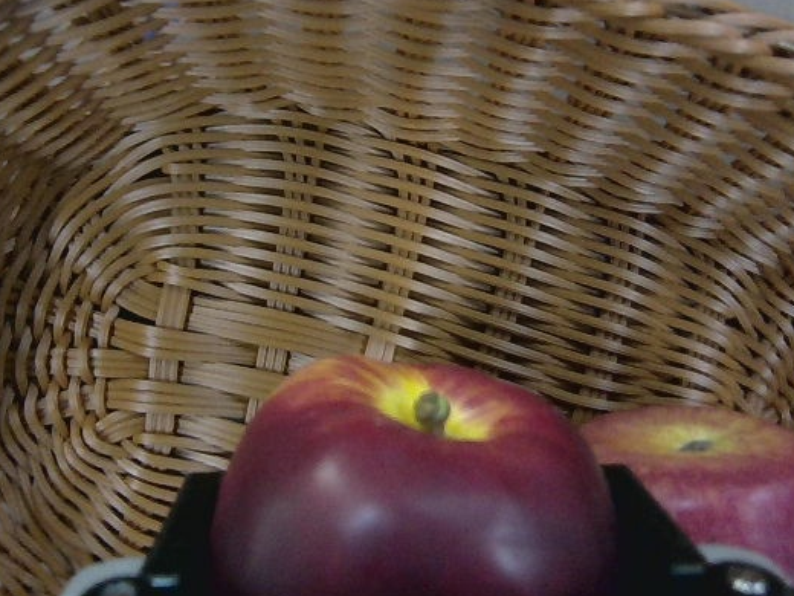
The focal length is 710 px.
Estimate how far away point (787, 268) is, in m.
0.220
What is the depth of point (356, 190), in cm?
21.9
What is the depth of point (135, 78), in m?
0.193
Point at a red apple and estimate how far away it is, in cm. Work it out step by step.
Pixel: (399, 483)
Opposite edges: (223, 480), (605, 480)
Apparent size = 605 − 223 = 382 px
Actual size ≈ 7.2 cm
Depth = focal length × actual size / apparent size = 710 × 7.2 / 382 = 13.4 cm
